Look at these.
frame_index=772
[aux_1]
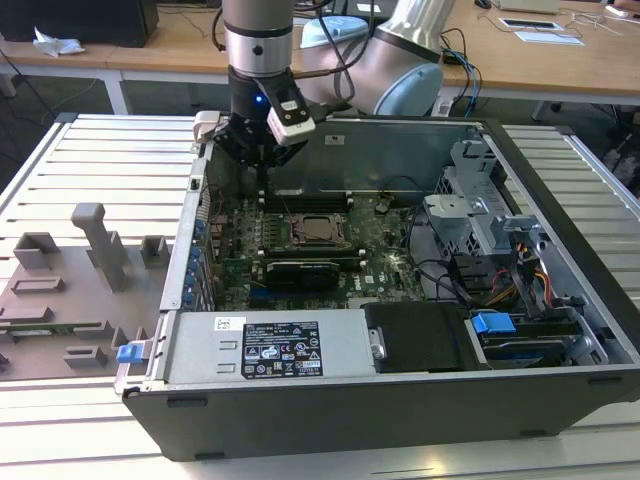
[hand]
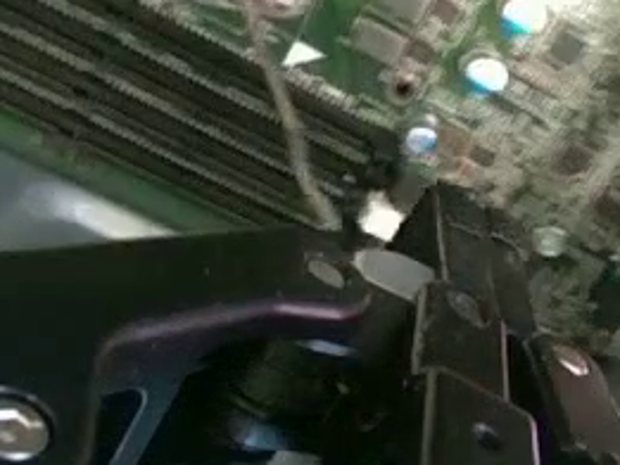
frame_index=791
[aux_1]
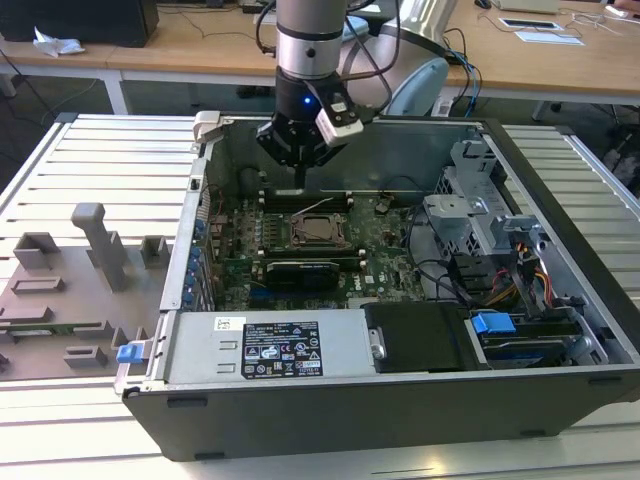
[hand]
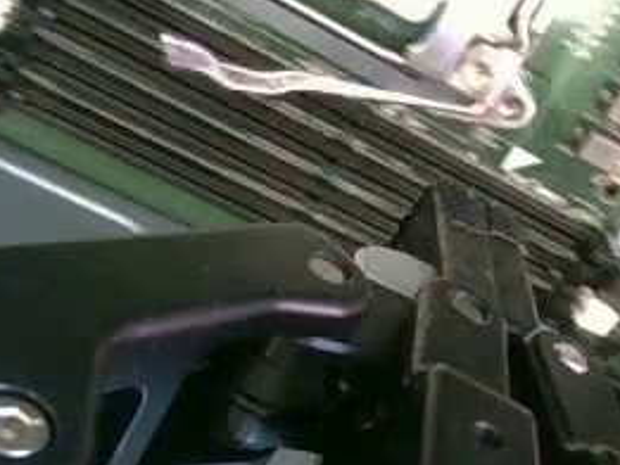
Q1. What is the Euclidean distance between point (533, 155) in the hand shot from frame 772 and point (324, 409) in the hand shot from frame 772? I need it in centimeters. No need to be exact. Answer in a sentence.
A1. The direct distance between point (533, 155) in the hand shot from frame 772 and point (324, 409) in the hand shot from frame 772 works out to 12 centimetres.

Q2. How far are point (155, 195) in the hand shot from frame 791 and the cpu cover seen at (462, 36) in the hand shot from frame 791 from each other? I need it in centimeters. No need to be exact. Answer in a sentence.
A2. As the crow flies, point (155, 195) in the hand shot from frame 791 to the cpu cover seen at (462, 36) in the hand shot from frame 791 is 8 centimetres.

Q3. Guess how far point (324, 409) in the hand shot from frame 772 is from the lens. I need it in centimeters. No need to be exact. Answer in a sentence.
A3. The depth at point (324, 409) in the hand shot from frame 772 is 11 centimetres.

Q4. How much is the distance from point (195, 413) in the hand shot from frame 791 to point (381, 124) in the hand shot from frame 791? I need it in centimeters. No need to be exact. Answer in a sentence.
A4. Measured point to point, point (195, 413) in the hand shot from frame 791 and point (381, 124) in the hand shot from frame 791 are 12 centimetres apart.

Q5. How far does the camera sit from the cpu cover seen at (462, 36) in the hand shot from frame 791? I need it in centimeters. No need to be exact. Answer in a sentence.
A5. Looking through the camera, the cpu cover seen at (462, 36) in the hand shot from frame 791 is about 20 centimetres away.

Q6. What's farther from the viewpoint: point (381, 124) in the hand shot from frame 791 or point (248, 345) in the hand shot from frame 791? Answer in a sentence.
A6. Depth comparison of point (381, 124) in the hand shot from frame 791 and point (248, 345) in the hand shot from frame 791: the farther is point (381, 124) in the hand shot from frame 791.

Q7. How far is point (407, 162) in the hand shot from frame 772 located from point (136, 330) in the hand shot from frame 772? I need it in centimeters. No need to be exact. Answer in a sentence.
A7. The segment joining point (407, 162) in the hand shot from frame 772 and point (136, 330) in the hand shot from frame 772 has a length of 13 centimetres.

